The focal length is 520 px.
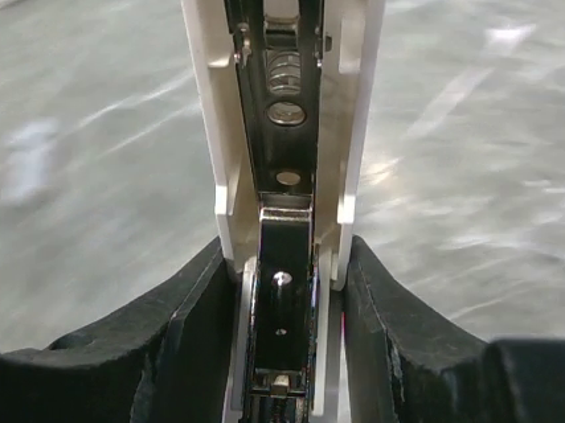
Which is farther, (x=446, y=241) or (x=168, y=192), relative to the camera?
(x=168, y=192)

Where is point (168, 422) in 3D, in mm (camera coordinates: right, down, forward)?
(-17, 31, 80)

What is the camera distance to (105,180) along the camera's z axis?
0.358 metres

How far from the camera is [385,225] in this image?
0.994ft

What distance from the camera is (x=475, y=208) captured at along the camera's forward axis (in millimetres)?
291

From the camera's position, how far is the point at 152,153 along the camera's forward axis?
35.1 centimetres

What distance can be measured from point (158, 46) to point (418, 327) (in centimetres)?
32.9

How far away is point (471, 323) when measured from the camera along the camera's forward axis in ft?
0.928

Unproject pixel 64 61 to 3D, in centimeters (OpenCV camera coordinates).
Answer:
(-16.0, -11.1, 38.2)

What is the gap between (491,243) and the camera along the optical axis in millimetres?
286

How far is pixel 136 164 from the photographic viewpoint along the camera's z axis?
35.3 centimetres

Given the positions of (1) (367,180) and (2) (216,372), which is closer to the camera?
(2) (216,372)

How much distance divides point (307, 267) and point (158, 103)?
0.912 ft

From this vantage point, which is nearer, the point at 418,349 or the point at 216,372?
the point at 418,349

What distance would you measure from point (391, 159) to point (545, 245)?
0.321 feet

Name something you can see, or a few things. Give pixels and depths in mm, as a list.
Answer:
- stapler (282, 40): 74 mm

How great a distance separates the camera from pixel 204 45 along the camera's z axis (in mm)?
73

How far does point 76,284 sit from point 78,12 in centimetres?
20.0
